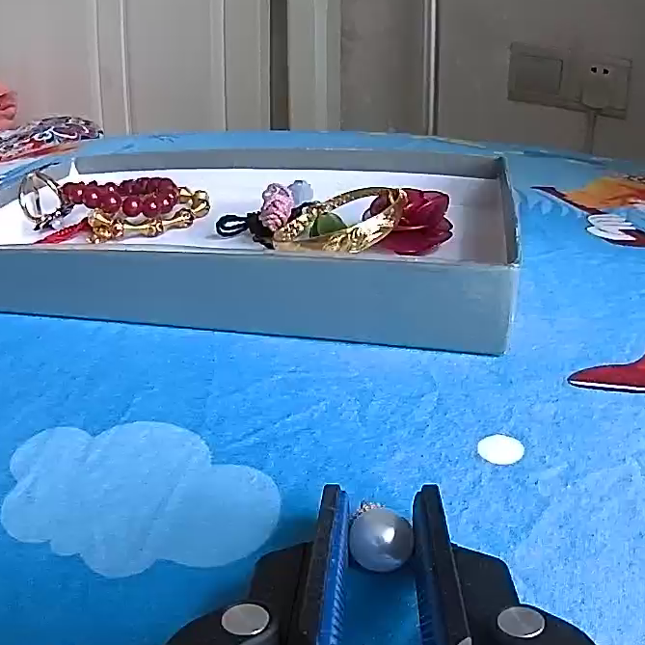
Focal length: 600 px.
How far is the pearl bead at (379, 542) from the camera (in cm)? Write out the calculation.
Actual size ~ 1.4 cm
Endpoints: (371, 571), (390, 509)
Apparent size = sqrt((390 - 371)**2 + (571 - 509)**2) = 65 px
Depth = focal length * actual size / apparent size = 600 * 1.4 / 65 = 12.9 cm
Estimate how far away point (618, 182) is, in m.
0.426
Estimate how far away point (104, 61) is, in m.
0.981
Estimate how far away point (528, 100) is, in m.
0.791
